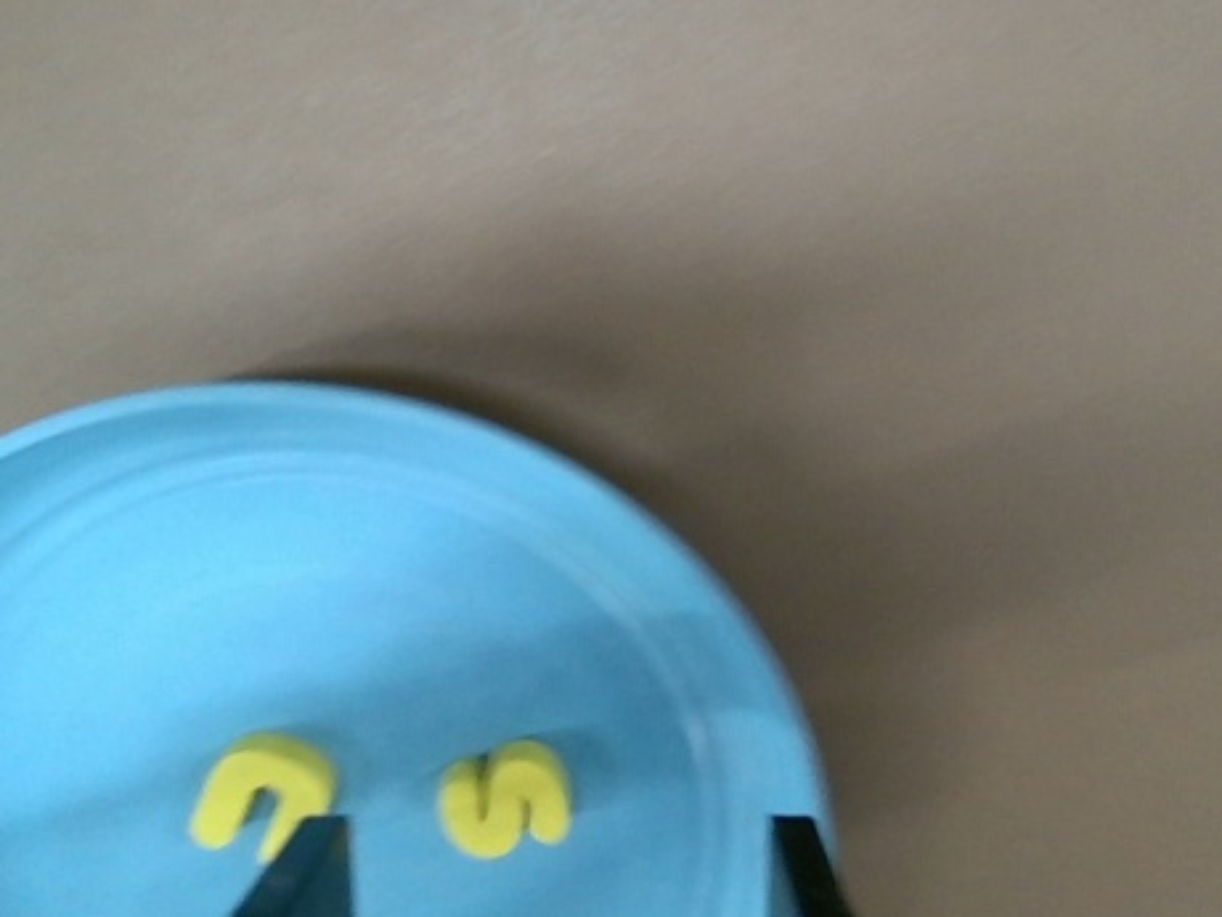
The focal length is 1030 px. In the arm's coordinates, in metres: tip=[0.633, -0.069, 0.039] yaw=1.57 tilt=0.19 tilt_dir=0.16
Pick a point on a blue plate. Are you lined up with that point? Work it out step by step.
Blue plate: pixel (3, 594)
Spot straight below the gripper: (563, 742)
Error right in the image ≈ -0.100 m
Error up in the image ≈ 0.035 m
Image right, in the arm's axes = (cos(yaw), sin(yaw)) = (cos(1.57), sin(1.57)) = (0.001, 1.000)
Image up, in the arm's axes = (-sin(yaw), cos(yaw)) = (-1.000, 0.001)
Move = error right * image right + error up * image up = -0.100 * (0.001, 1.000) + 0.035 * (-1.000, 0.001) = (-0.035, -0.100) m
Target = tip + move = (0.633, -0.069) + (-0.035, -0.100) = (0.598, -0.169) m
Length of the move = sqrt((-0.035)^2 + (-0.100)^2) = 0.106 m
Lined up (within 0.02 m)? 0.106 >= 0.02, so no
